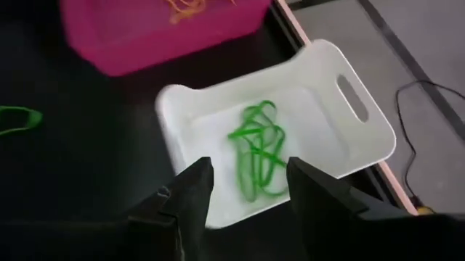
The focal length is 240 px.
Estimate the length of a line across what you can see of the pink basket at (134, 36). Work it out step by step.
Physical span ≈ 20.9 cm
Opposite edges: (67, 38), (234, 38)
Span in the image = 234 - 67 = 167 px
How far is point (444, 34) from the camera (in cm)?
144.1
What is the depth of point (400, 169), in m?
1.127
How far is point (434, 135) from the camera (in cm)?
119.6
